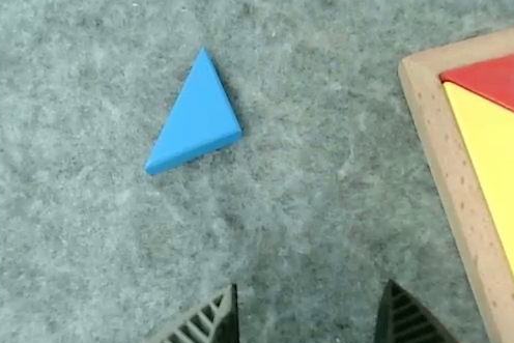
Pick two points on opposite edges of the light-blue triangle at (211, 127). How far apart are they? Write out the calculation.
Actual span ≈ 2.4 cm
Opposite edges: (172, 108), (237, 140)
Span in the image = √((237 - 172)² + (140 - 108)²) = 72 px
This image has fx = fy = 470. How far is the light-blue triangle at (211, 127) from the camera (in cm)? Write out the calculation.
Distance = focal length · actual span / span in the image = 470 · 2.4 / 72 = 15.7 cm
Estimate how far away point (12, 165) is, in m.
0.159
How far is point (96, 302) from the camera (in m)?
0.149
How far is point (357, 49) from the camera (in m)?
0.157
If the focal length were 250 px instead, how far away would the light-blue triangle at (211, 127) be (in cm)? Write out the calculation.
Distance = focal length · actual span / span in the image = 250 · 2.4 / 72 = 8.3 cm
